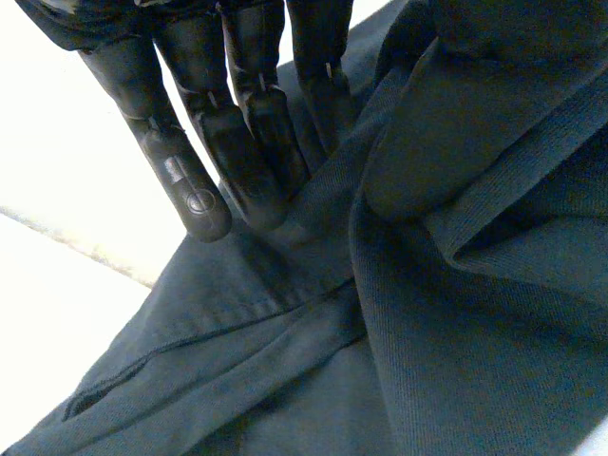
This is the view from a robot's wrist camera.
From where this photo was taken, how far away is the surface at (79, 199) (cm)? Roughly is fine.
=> 45 cm
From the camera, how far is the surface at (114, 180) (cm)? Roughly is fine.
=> 46 cm
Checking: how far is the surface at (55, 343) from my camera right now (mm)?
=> 363 mm
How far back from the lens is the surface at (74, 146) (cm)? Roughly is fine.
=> 43 cm
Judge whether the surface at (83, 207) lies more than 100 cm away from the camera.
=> no
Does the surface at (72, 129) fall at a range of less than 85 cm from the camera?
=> yes
